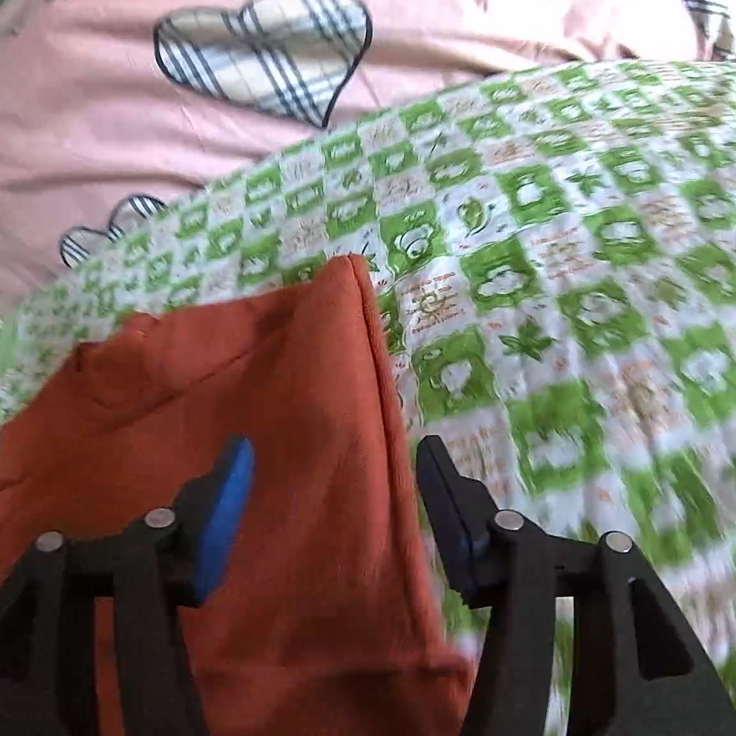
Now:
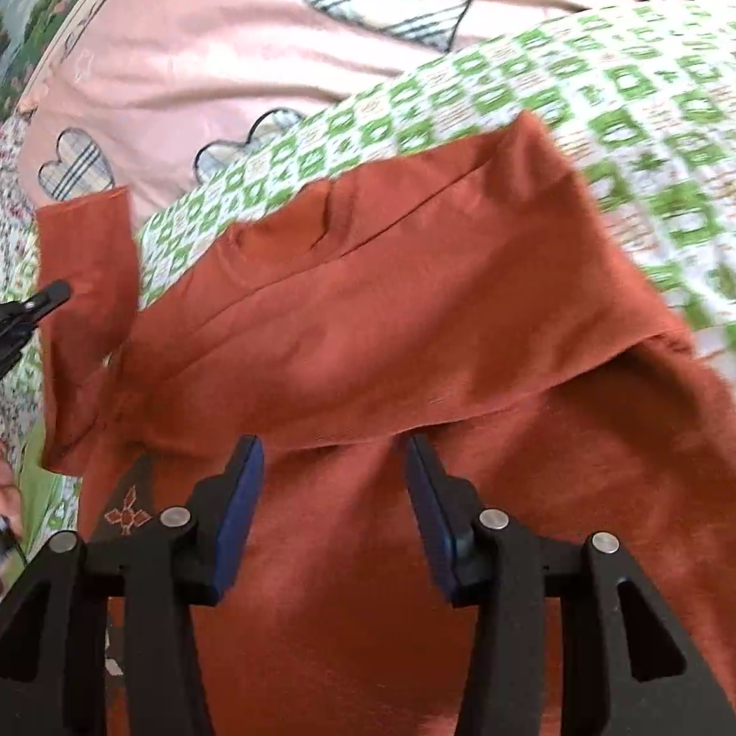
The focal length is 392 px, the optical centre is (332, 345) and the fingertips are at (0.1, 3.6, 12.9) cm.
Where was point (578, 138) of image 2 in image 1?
[443, 287]
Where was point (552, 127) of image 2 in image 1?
[414, 267]
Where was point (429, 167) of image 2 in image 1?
[245, 321]
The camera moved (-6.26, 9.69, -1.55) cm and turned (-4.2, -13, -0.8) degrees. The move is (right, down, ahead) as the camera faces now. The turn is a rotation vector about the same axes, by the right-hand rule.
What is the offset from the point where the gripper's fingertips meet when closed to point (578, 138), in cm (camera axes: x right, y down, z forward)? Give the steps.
Match in image 1: (443, 287)
Lens distortion: too large to triangulate
Estimated depth ≈ 20.0 cm
Right of the camera ≈ 16.8 cm
Down from the camera ≈ -14.1 cm
From the fingertips = (right, down, depth) - fingertips = (16.8, -14.1, 20.0) - (0.1, 3.6, 12.9) = (16.7, -17.7, 7.1) cm
Between the fingers? no
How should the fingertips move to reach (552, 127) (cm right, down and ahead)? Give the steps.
Match in image 1: (414, 267)
Lens distortion: too large to triangulate
Estimated depth ≈ 21.7 cm
Right of the camera ≈ 15.8 cm
Down from the camera ≈ -15.7 cm
From the fingertips = (right, down, depth) - fingertips = (15.8, -15.7, 21.7) - (0.1, 3.6, 12.9) = (15.7, -19.3, 8.8) cm
Between the fingers? no
